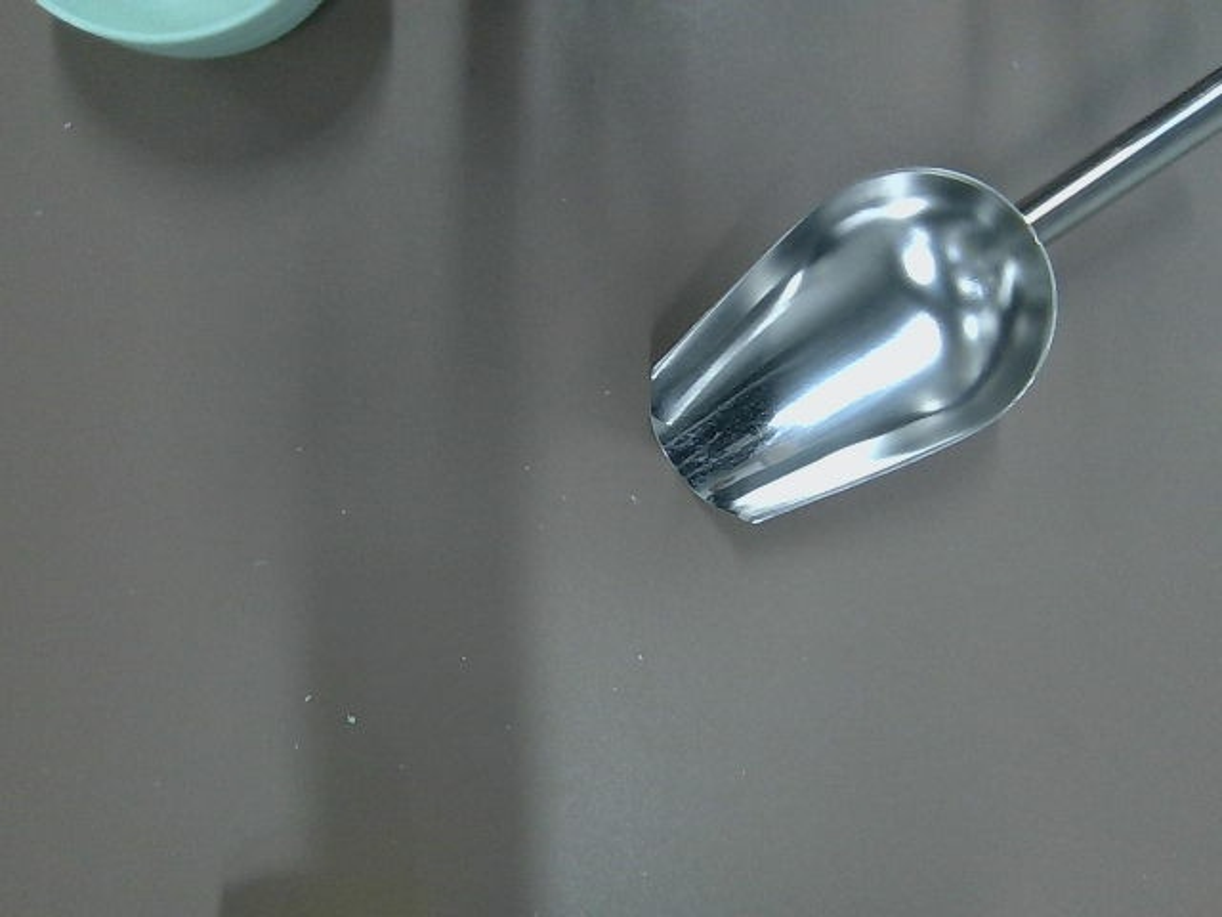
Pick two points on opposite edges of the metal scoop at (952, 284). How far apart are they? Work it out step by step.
Actual size: about 9.1 cm
Edges: (903, 172), (1006, 408)
Size in the image = sqrt((1006 - 903)^2 + (408 - 172)^2) = 257 px
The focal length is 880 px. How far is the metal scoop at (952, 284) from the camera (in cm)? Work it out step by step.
Distance from the camera = focal length * actual size / size in the image = 880 * 9.1 / 257 = 31.2 cm
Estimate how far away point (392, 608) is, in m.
0.353
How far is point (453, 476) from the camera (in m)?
0.352
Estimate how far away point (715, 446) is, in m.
0.338
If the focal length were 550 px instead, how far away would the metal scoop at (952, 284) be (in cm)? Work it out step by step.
Distance from the camera = focal length * actual size / size in the image = 550 * 9.1 / 257 = 19.5 cm
